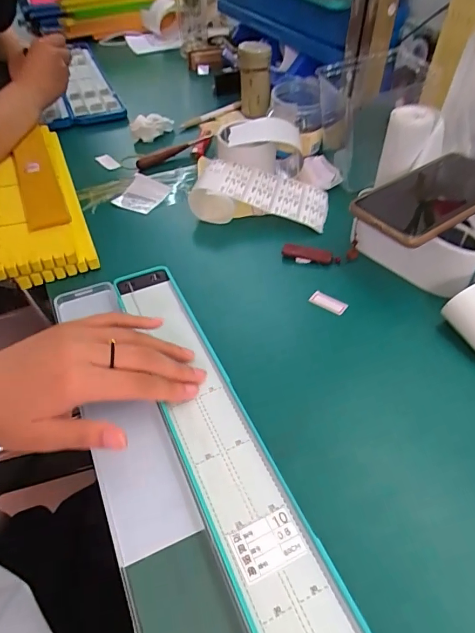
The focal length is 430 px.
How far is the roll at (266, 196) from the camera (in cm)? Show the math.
Endpoints: (191, 189), (326, 219)
Physical size ≈ 16.7 cm
Size in pixels = sqrt((326 - 191)^2 + (219 - 189)^2) = 138 px
Depth = focal length * physical size / size in pixels = 430 * 16.7 / 138 = 52.0 cm
